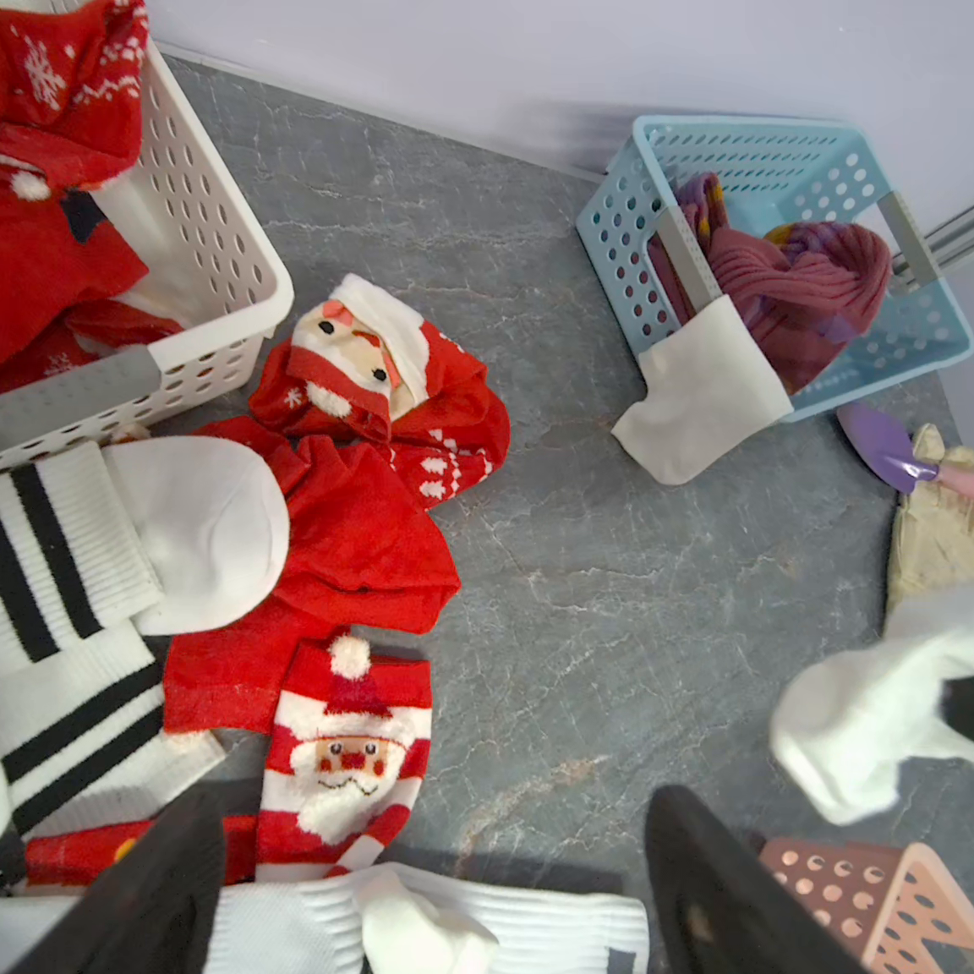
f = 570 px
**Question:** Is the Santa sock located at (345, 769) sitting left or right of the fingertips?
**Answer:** Left.

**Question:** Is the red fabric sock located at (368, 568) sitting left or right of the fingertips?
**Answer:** Left.

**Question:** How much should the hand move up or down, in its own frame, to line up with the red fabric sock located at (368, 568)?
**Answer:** Down: 6.0 centimetres.

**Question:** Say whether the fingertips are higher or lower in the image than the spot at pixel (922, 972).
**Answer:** Higher.

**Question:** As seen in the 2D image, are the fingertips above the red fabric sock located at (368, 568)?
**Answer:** No.

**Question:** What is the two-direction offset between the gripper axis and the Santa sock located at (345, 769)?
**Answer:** Left: 3.5 centimetres, then down: 12.8 centimetres.

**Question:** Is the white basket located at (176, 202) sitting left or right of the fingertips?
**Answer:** Left.

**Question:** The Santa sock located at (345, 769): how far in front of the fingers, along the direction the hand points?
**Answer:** 11.4 centimetres.

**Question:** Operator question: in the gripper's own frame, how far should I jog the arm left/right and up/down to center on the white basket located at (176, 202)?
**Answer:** Left: 12.2 centimetres, then up: 8.4 centimetres.

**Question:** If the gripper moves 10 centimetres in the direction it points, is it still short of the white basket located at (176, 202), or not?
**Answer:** Yes.

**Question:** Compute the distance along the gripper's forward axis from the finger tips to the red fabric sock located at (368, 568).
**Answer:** 16.4 centimetres.

